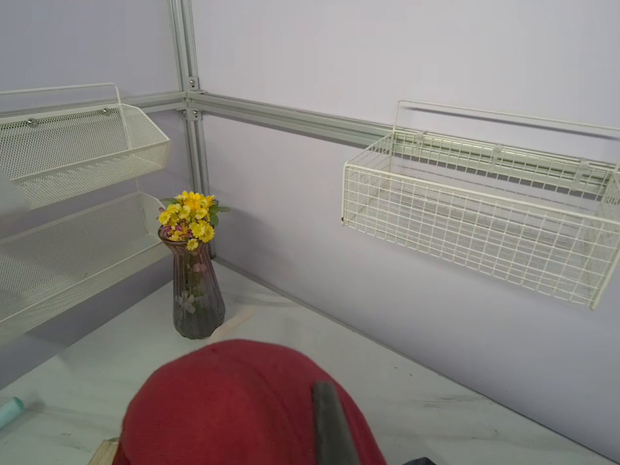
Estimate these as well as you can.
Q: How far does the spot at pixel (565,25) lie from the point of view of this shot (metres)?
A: The spot at pixel (565,25) sits about 0.351 metres away.
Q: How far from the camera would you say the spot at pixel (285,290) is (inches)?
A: The depth is 32.2 inches.
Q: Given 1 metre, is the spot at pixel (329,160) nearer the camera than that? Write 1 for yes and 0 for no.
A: 1
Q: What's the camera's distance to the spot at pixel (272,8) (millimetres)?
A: Around 541 millimetres.
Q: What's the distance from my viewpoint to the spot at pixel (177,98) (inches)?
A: It's 27.9 inches away.
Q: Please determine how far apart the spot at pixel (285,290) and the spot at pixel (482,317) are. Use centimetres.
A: Approximately 43.6 centimetres.
